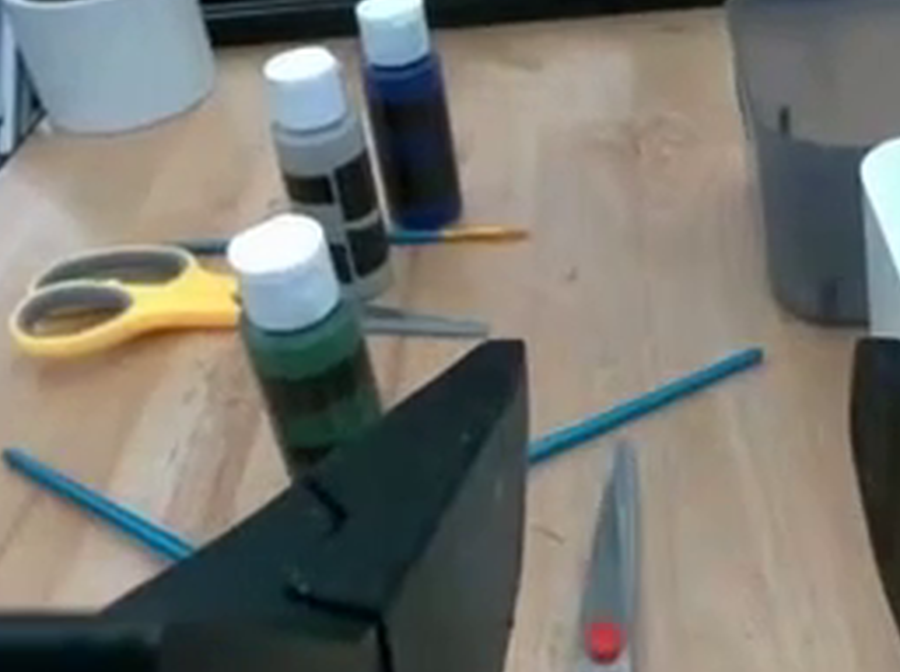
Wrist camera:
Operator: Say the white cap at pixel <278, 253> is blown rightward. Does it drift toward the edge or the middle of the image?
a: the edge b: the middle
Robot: b: the middle
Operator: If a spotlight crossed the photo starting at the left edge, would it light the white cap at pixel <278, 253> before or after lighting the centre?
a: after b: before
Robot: b: before
